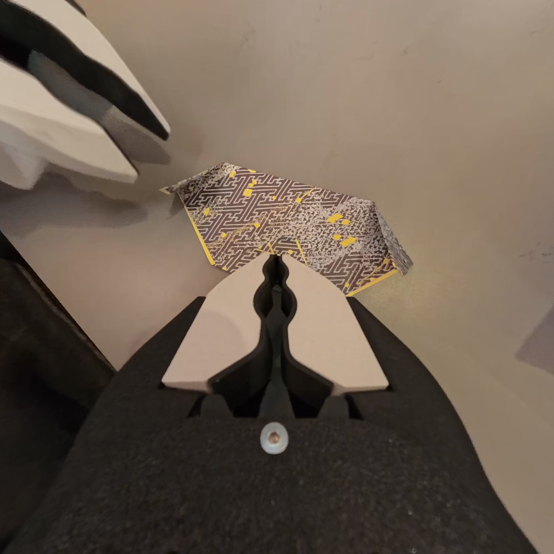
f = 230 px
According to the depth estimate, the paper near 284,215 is 15.1cm from the camera.
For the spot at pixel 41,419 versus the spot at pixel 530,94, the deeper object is the spot at pixel 530,94.
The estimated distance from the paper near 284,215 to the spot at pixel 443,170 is 10.7cm.
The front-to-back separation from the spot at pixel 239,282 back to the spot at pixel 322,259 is 4.3cm.
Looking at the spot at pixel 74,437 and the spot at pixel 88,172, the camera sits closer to the spot at pixel 88,172.
